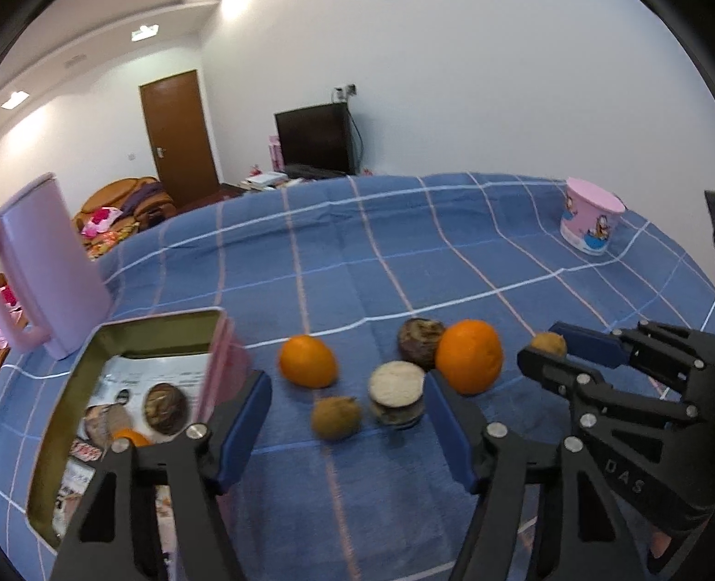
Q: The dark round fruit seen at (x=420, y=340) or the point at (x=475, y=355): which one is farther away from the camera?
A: the dark round fruit seen at (x=420, y=340)
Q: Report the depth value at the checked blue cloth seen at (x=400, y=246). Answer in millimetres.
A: 319 mm
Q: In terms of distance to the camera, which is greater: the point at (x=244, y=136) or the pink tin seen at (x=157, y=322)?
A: the point at (x=244, y=136)
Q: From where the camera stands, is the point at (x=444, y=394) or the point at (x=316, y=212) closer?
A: the point at (x=444, y=394)
